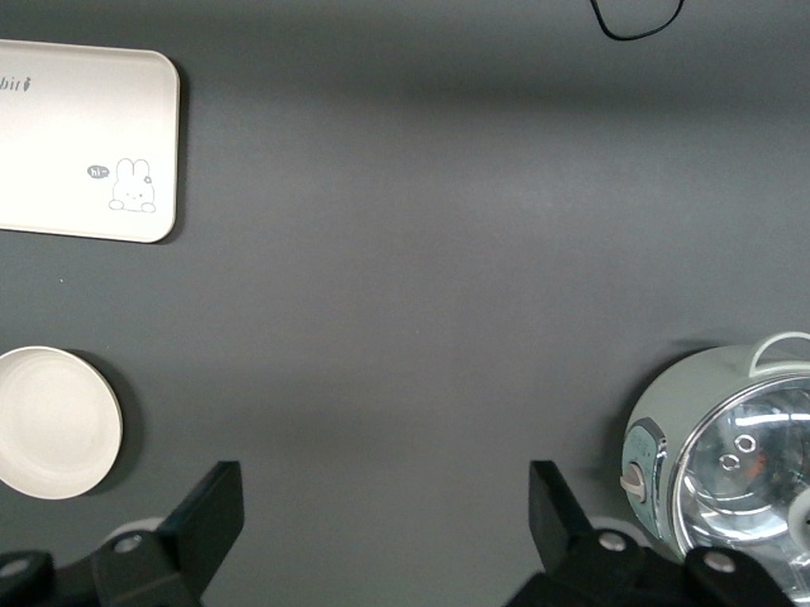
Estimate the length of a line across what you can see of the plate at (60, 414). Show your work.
Physical size ≈ 19.4 cm
Edges: (61, 350), (61, 498)
Size in the image = 498 − 350 = 148 px
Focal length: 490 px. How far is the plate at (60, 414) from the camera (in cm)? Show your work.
Depth = focal length × physical size ÷ size in the image = 490 × 19.4 ÷ 148 = 64.2 cm
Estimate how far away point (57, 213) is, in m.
0.60
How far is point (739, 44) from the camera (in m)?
0.53
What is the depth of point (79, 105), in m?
0.58
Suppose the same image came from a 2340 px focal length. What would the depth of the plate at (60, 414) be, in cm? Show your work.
Depth = focal length × physical size ÷ size in the image = 2340 × 19.4 ÷ 148 = 306.7 cm
